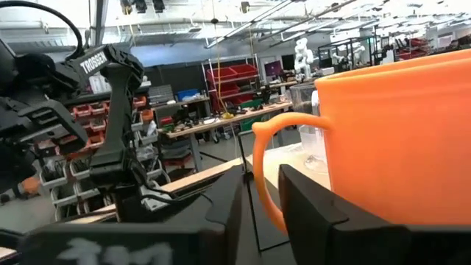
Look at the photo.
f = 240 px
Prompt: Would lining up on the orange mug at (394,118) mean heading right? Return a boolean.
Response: true

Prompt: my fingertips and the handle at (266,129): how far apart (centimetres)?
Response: Approximately 2.0 centimetres.

